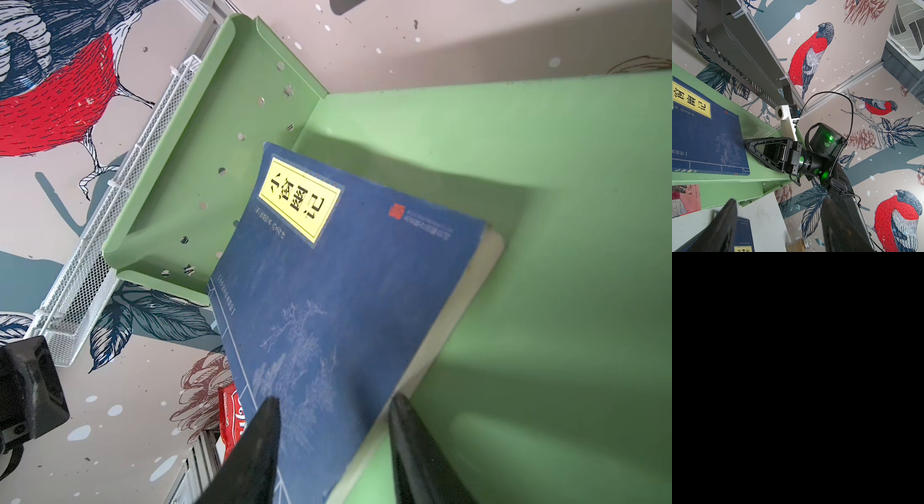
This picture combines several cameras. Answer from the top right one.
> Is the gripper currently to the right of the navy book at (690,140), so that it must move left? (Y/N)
Y
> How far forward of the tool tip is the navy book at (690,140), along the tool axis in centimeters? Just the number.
9.6
